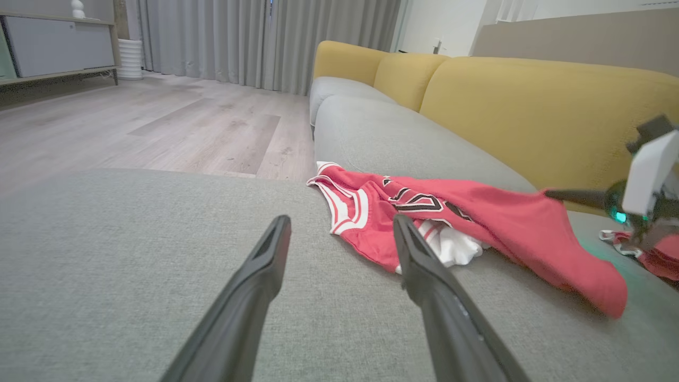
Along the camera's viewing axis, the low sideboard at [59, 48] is 60.3 inches out.
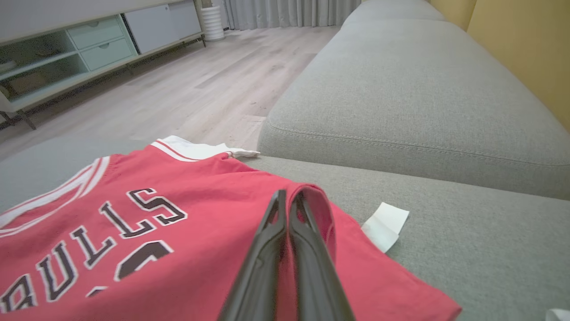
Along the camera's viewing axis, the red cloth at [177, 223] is 8.1 inches out.
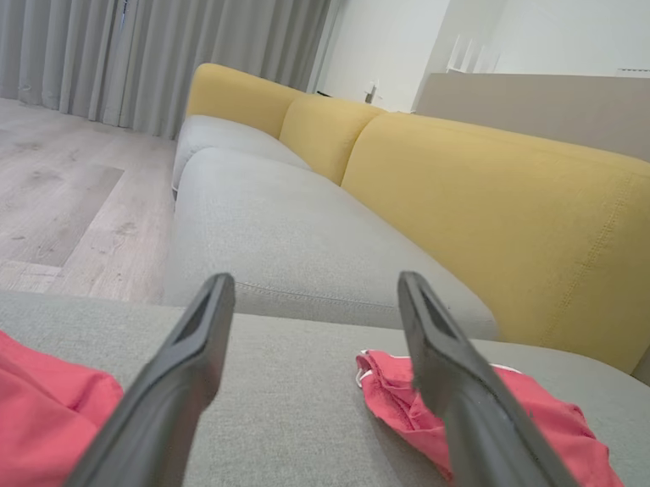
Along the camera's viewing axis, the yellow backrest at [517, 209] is 33.4 inches out.
